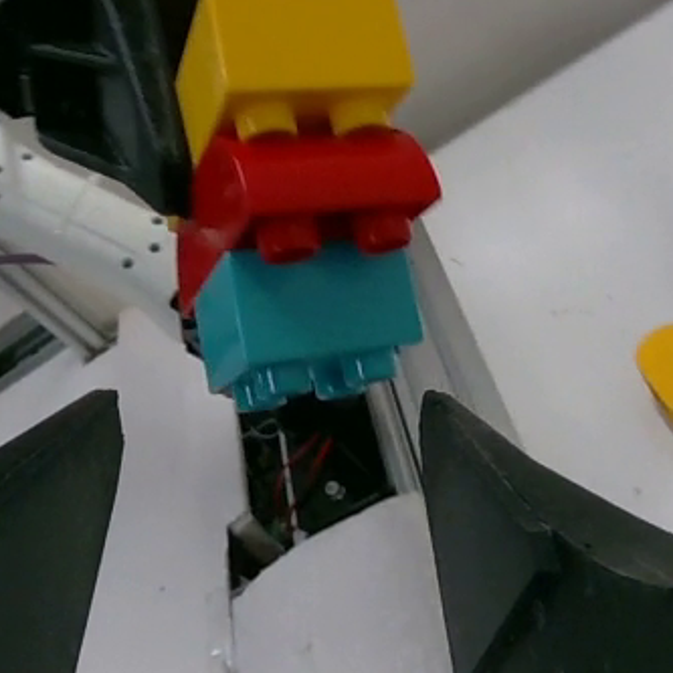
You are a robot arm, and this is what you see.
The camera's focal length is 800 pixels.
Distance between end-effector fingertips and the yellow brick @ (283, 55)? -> 6.4 centimeters
